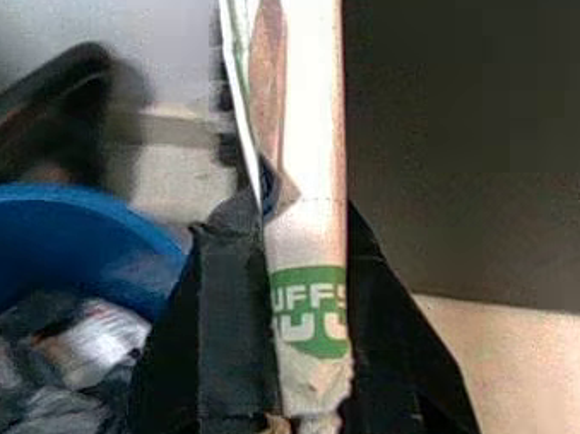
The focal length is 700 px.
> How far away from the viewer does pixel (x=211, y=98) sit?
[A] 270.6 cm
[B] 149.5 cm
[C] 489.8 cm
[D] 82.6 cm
[D] 82.6 cm
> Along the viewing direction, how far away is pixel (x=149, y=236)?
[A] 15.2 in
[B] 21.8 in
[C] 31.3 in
[B] 21.8 in
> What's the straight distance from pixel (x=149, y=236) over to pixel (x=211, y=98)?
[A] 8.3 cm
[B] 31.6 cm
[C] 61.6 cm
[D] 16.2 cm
[B] 31.6 cm
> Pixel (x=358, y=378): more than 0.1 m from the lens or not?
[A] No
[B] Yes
[A] No
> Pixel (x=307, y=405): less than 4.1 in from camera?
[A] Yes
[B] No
[A] Yes
